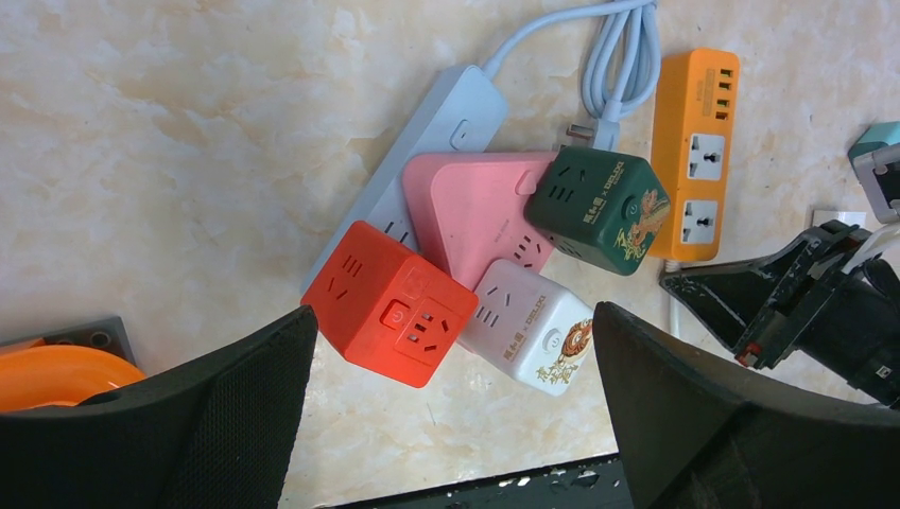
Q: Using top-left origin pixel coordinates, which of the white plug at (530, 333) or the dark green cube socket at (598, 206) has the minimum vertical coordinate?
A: The dark green cube socket.
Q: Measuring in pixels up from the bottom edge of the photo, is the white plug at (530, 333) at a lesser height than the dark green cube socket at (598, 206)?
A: Yes.
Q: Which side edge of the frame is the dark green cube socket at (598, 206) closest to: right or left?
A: Right.
